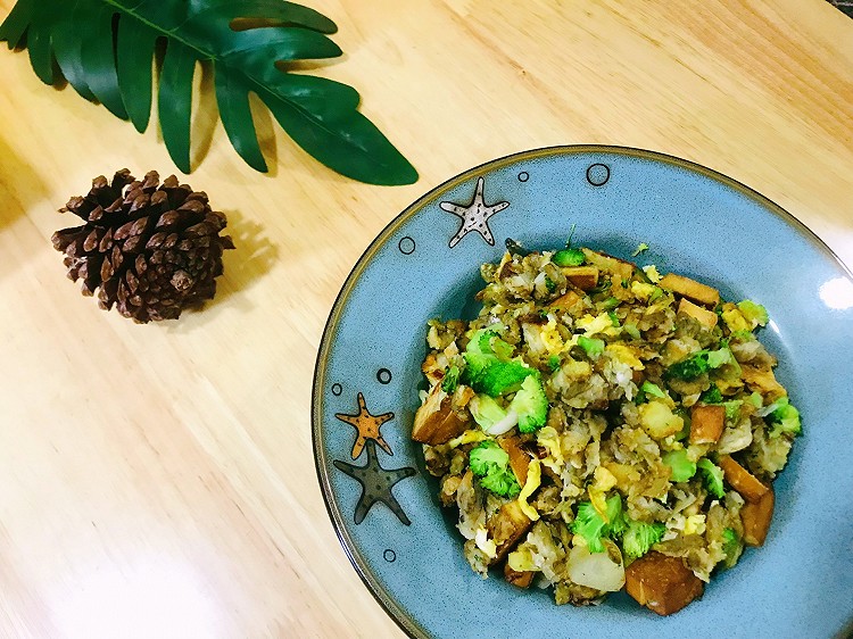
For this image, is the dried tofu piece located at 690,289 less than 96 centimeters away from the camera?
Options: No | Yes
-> Yes
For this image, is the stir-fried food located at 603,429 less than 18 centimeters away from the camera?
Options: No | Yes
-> No
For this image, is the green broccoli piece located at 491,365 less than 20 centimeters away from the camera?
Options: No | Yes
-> No
